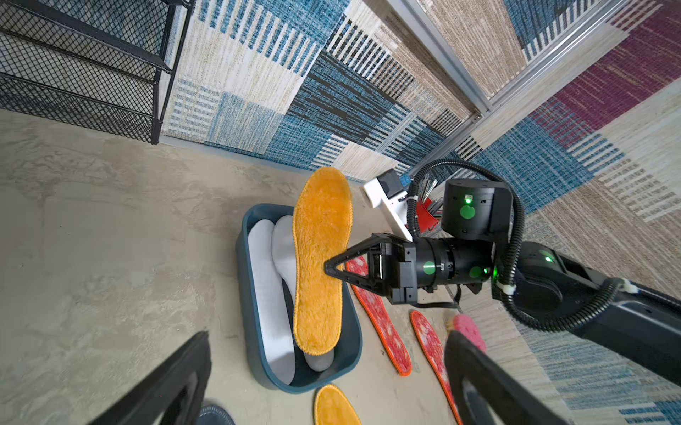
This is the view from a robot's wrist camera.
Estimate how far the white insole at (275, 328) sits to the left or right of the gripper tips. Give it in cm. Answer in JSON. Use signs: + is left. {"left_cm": 7.6}
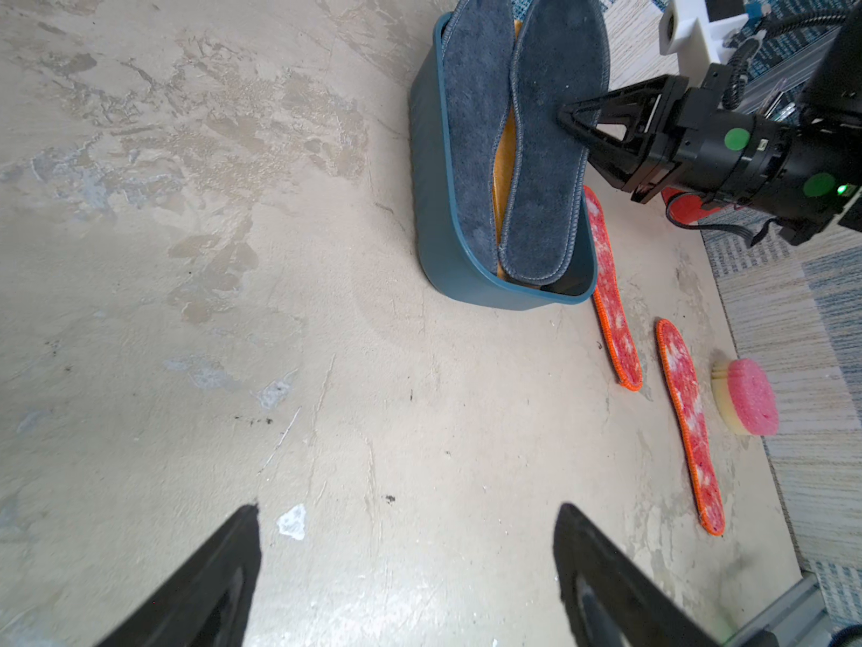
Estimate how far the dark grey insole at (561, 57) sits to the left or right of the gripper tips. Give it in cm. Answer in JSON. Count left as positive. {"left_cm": -13.5}
